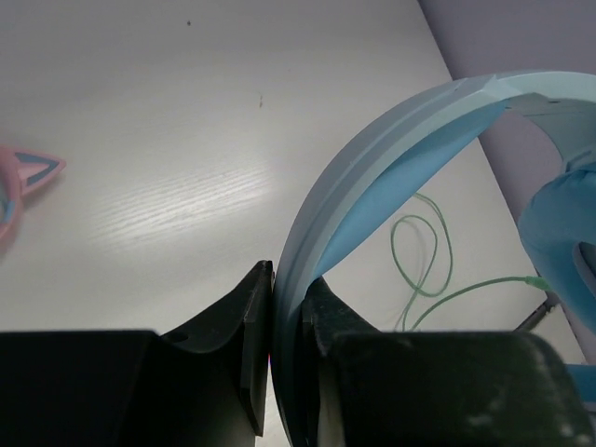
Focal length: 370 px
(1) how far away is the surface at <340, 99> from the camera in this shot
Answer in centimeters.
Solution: 58.1 centimeters.
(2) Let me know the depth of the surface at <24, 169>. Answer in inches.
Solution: 13.2 inches.
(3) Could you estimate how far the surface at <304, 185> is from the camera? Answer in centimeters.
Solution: 51.5 centimeters.
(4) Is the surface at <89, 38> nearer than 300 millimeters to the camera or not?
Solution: No.
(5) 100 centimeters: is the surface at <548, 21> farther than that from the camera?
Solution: No.
